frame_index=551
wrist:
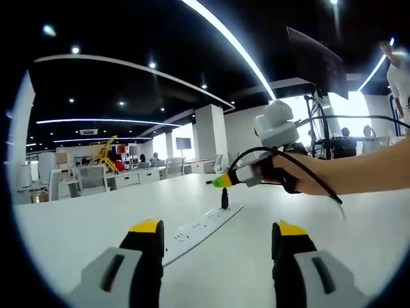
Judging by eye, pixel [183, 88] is 3.5 m from the camera.
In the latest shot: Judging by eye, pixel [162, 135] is 6.3 m from the camera.
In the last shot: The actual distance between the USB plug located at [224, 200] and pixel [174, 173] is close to 2.4 m.
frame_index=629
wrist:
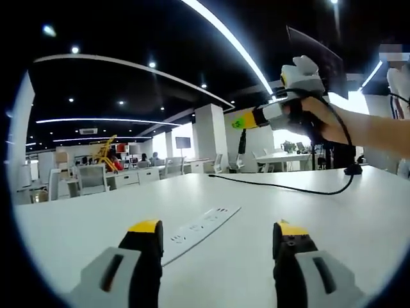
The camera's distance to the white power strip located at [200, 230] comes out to 0.2 m.
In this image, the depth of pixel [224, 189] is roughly 0.5 m.
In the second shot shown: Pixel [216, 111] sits 4.5 m from the camera.
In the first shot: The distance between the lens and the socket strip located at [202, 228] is 0.2 m.
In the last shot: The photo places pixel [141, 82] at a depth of 2.7 m.
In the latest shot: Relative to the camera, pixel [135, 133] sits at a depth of 5.8 m.
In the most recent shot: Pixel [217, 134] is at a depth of 4.4 m.
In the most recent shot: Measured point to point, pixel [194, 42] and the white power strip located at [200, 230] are 2.7 m apart.
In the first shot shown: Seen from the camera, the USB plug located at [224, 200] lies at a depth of 0.3 m.
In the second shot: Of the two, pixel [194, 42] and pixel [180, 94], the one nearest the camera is pixel [194, 42].
